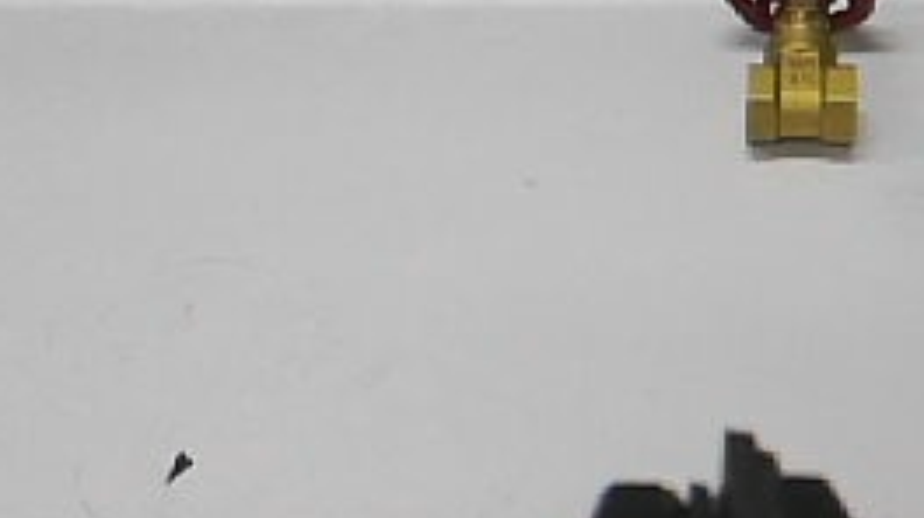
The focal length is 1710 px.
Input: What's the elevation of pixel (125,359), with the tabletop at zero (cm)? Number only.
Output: 0.0
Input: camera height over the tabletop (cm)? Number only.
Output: 33.7
